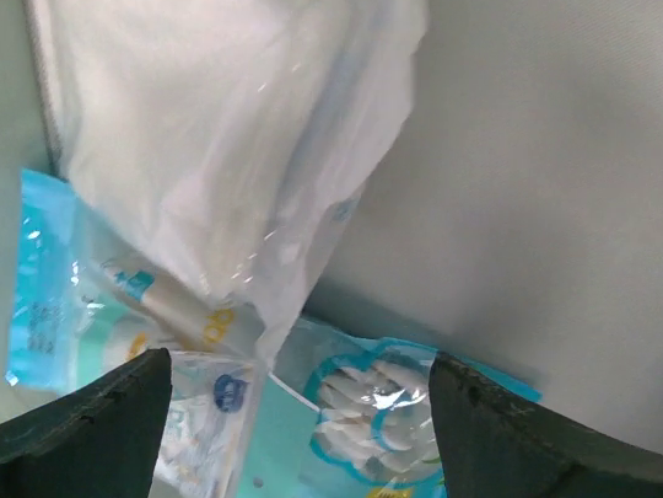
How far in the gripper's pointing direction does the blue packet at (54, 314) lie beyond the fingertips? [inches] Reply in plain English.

Depth-wise, along the approach, the blue packet at (54, 314) lies in front of the fingers by 1.4 inches.

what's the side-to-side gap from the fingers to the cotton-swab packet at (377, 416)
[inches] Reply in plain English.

With respect to the gripper tips, the lateral displacement of the cotton-swab packet at (377, 416) is 0.9 inches right.

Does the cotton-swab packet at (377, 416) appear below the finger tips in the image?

Yes.

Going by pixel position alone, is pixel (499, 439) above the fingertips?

No.

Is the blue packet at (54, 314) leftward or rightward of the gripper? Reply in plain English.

In this image, the blue packet at (54, 314) sits on the gripper's left.

